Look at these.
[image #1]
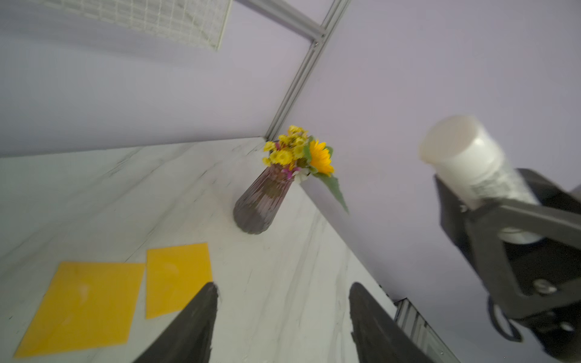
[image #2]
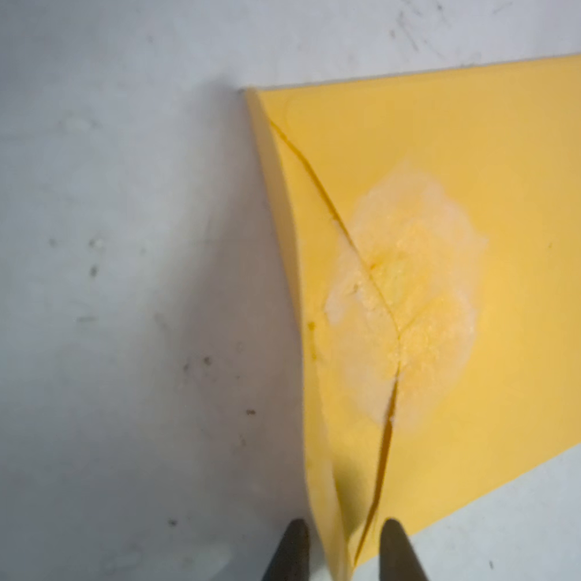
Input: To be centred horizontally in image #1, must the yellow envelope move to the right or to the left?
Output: right
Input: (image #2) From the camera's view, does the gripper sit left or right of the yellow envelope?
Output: left
